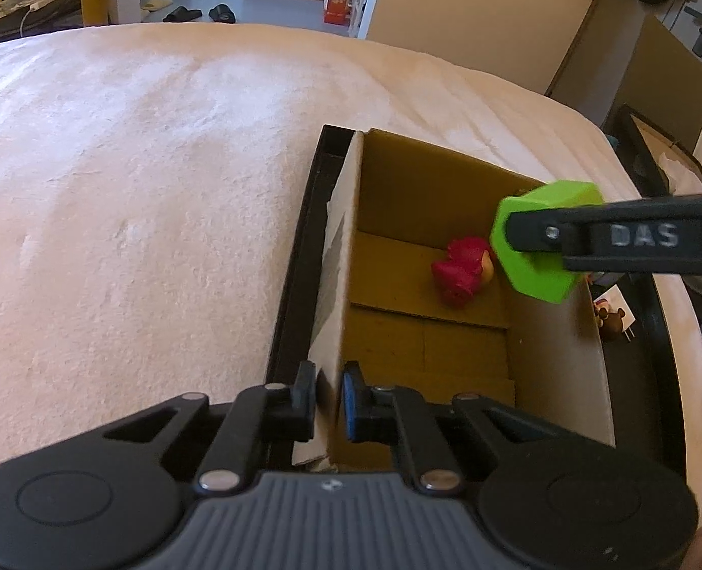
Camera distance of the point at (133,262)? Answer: approx. 25.7 centimetres
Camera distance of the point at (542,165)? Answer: approx. 48.4 centimetres
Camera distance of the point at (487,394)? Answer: approx. 25.9 centimetres
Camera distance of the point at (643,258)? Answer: approx. 9.6 centimetres
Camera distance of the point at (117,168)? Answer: approx. 30.8 centimetres
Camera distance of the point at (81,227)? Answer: approx. 26.2 centimetres
